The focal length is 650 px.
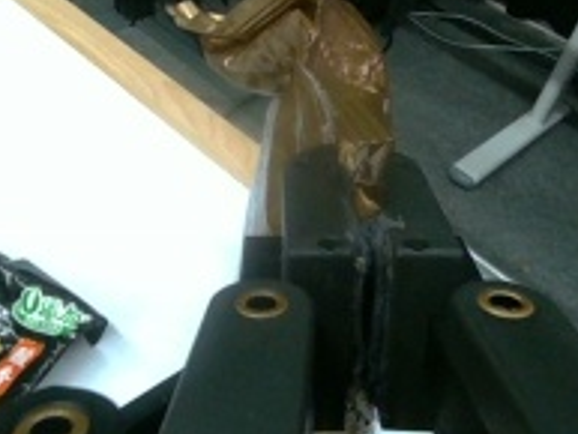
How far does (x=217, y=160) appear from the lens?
481 millimetres

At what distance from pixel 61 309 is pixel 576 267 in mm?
1274

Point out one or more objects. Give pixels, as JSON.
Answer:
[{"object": "brown pouch", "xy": [315, 61]}]

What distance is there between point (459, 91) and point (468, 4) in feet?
1.613

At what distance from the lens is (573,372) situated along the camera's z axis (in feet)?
0.204

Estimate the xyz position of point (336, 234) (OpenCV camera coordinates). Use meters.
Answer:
(0.006, 0.002, 0.083)

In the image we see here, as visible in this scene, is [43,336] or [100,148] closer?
[43,336]

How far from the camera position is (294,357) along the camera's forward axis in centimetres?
6.4

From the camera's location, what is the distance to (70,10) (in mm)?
598

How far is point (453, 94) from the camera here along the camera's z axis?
68.65 inches

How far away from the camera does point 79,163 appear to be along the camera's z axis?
447 mm

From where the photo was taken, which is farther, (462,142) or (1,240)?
(462,142)

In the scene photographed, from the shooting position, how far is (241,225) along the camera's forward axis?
0.430 meters

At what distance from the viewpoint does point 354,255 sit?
79mm

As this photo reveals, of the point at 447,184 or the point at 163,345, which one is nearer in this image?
the point at 163,345

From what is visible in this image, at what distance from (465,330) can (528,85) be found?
6.322ft

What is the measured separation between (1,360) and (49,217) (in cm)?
11.3

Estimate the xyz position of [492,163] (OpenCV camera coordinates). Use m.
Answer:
(0.472, -0.127, 1.514)
